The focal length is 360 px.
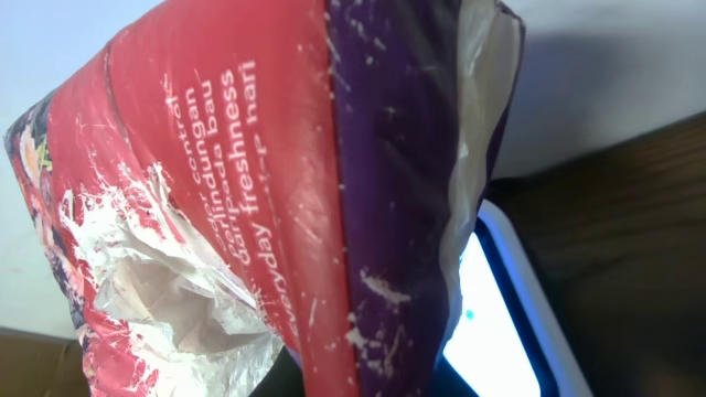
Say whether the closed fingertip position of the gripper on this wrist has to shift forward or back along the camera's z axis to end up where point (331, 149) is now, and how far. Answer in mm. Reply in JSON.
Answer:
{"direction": "back", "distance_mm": 39}

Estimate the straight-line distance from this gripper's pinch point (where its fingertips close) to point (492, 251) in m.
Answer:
0.070

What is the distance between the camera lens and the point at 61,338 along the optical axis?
0.649 metres

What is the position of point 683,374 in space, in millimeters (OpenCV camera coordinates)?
(136, 73, 146)

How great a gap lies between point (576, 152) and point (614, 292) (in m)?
0.083

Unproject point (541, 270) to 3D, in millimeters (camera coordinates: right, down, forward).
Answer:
(107, 41, 198)

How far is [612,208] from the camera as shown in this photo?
0.621 feet

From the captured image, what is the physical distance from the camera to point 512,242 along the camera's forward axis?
0.136 m

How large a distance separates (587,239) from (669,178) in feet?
0.159

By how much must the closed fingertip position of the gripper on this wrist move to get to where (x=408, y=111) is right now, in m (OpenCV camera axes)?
(0.010, -0.049, -0.034)

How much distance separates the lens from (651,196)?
18.0 cm

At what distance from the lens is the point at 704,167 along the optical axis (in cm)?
17.2

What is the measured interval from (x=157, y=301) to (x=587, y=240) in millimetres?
203

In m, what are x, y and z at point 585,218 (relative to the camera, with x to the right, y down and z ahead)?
(0.130, 0.012, 0.196)

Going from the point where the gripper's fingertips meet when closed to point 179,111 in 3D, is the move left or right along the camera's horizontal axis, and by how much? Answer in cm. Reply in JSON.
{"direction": "left", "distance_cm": 3.2}

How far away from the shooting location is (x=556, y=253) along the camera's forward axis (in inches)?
7.77

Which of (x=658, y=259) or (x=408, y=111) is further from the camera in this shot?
(x=658, y=259)

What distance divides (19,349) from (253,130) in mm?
811

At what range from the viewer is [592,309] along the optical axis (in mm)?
175

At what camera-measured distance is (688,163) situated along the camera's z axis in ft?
0.579

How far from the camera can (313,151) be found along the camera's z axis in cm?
5.6

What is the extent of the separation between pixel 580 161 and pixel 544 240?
0.054 metres

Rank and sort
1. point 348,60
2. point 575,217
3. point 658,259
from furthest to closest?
1. point 575,217
2. point 658,259
3. point 348,60

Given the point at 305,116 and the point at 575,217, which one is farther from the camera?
the point at 575,217

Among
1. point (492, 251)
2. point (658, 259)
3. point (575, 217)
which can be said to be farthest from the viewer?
point (575, 217)
